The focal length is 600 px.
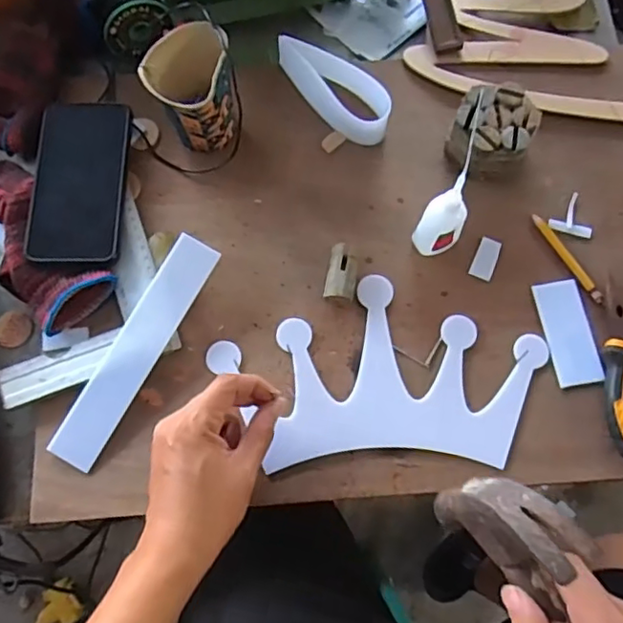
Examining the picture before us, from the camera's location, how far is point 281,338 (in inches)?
20.29

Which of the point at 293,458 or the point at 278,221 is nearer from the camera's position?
the point at 293,458

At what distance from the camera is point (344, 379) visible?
50.8cm

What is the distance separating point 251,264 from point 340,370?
0.12m

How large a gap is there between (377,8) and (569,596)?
1.846ft

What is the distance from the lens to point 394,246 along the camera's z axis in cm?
54.7

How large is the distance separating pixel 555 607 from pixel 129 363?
355 mm

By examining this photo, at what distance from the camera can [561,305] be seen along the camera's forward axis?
0.52m

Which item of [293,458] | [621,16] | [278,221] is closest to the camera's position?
[293,458]

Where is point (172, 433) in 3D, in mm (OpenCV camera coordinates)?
(-96, 84, 411)

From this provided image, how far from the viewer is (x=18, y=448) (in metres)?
0.53

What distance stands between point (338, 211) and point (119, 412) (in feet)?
0.86

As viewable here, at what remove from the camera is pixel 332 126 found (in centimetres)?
57.7

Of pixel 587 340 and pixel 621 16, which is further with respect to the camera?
pixel 621 16

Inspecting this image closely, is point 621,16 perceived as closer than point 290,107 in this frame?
No

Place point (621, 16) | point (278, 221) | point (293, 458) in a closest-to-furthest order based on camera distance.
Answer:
1. point (293, 458)
2. point (278, 221)
3. point (621, 16)

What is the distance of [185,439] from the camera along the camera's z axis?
0.40m

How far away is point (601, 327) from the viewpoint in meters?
0.52

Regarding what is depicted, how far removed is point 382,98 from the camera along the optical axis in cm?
54.2

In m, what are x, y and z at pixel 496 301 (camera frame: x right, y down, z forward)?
(0.164, -0.009, 0.527)

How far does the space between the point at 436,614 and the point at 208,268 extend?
3.022 feet

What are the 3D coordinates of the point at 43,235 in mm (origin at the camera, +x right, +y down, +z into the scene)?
(-237, -67, 528)

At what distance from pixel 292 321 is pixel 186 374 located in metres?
0.10
